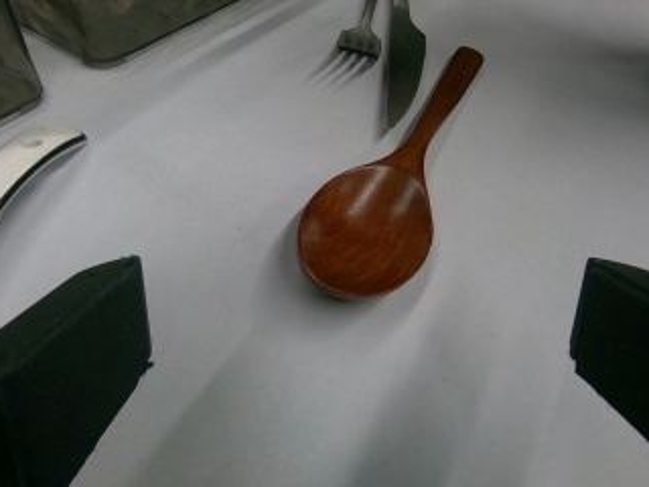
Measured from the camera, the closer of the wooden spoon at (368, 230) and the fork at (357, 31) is the wooden spoon.
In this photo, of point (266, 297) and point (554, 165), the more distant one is point (554, 165).
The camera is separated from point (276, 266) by 144 millimetres.
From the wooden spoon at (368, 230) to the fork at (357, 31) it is 150 millimetres.
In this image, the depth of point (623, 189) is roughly 198 millimetres.
